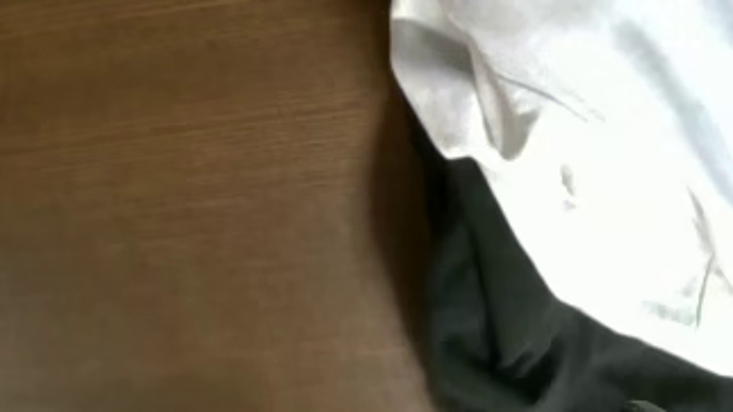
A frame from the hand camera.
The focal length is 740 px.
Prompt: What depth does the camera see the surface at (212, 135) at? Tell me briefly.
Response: The camera is 277mm from the surface at (212, 135).

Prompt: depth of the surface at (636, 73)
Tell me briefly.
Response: Roughly 208mm.

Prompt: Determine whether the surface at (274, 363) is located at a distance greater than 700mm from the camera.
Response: No

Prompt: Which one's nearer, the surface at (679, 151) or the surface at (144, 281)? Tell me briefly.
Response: The surface at (679, 151) is in front.

